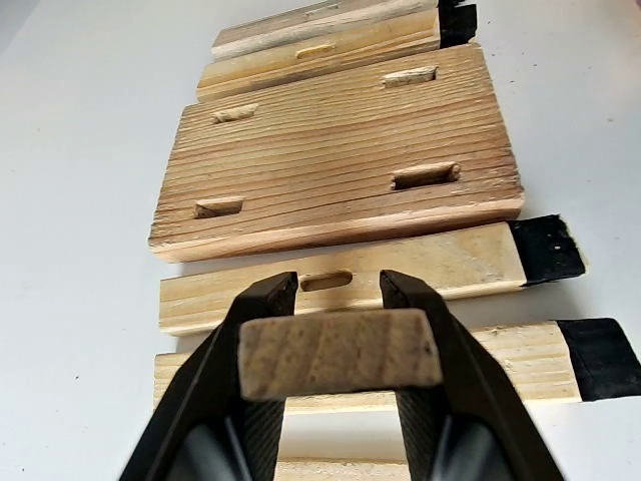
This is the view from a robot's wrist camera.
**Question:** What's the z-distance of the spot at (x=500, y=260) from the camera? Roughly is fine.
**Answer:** 14 centimeters.

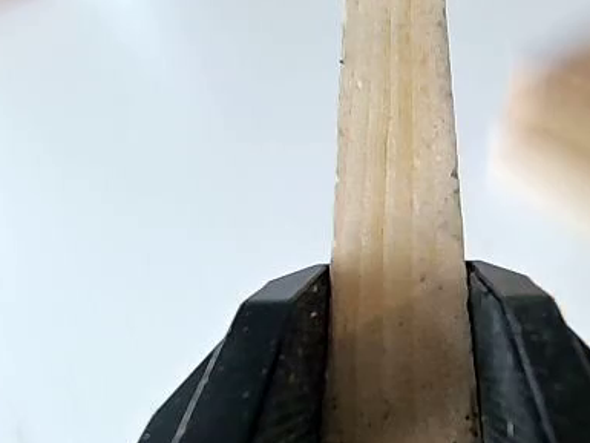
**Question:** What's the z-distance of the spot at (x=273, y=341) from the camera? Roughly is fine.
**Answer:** 7 centimeters.

